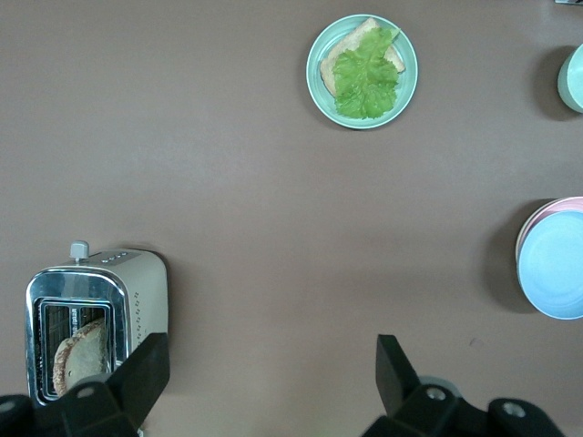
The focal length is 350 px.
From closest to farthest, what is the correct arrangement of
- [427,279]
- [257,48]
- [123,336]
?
[123,336] < [257,48] < [427,279]

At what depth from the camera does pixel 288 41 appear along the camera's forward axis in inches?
25.34

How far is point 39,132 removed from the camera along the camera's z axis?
65.7cm

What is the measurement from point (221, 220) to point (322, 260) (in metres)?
0.208

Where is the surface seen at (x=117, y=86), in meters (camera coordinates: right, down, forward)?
(-0.329, -0.252, 0.650)

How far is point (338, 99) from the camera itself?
632 millimetres

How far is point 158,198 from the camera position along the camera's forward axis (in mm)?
670

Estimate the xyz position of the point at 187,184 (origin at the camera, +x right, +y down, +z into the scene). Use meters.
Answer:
(-0.203, -0.072, 0.667)

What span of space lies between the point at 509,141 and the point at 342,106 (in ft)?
1.069

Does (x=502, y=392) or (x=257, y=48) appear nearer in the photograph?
(x=257, y=48)

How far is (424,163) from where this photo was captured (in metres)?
0.665

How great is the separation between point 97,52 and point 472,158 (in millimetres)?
727

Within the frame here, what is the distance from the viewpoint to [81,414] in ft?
0.307

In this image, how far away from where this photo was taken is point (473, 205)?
0.673 meters

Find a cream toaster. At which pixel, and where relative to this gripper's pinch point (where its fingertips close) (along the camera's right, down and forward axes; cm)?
[96, 319], offset (-28.9, 8.4, 36.4)

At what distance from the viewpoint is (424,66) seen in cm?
64.9

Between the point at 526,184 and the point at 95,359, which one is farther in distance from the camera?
the point at 526,184

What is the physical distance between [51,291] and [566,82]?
91.0 cm
